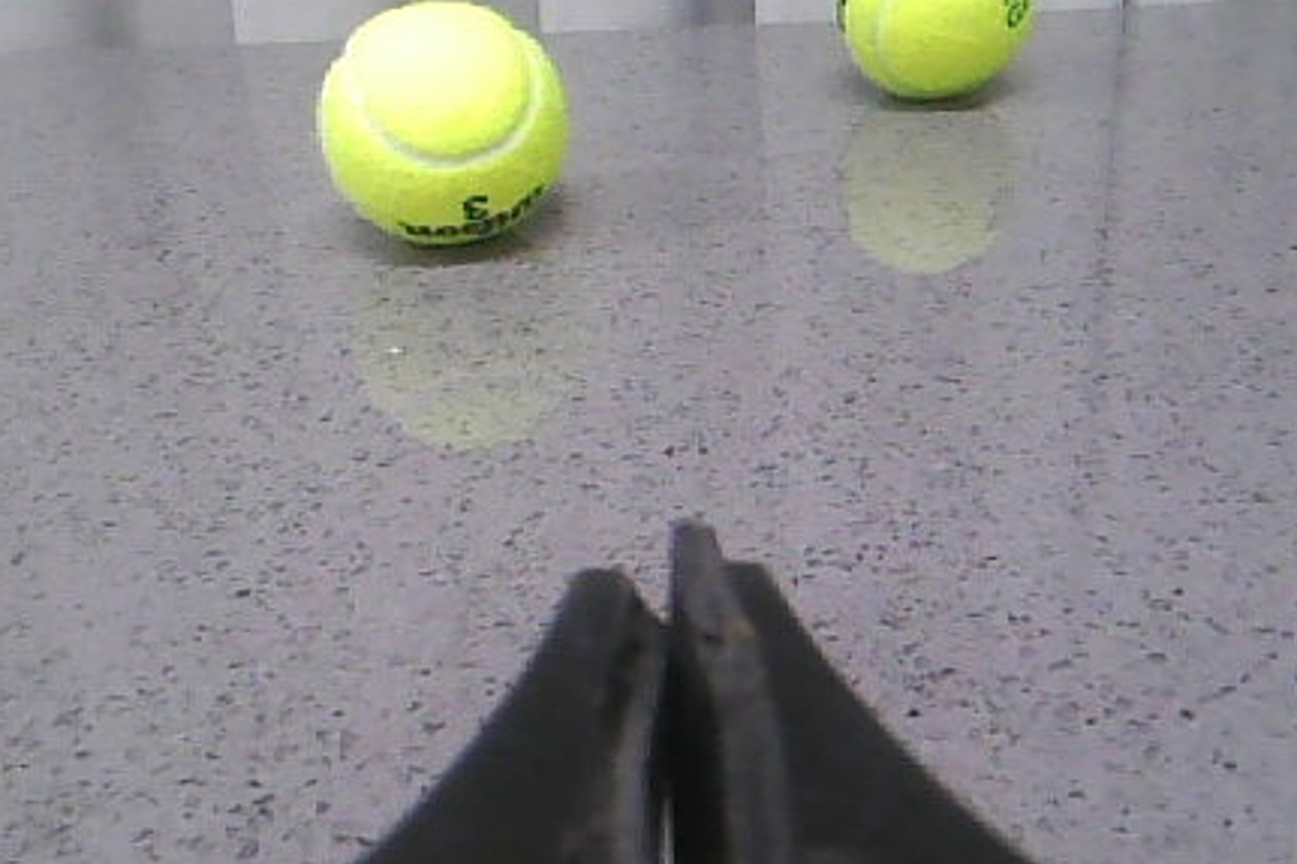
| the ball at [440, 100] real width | 0.07 m |
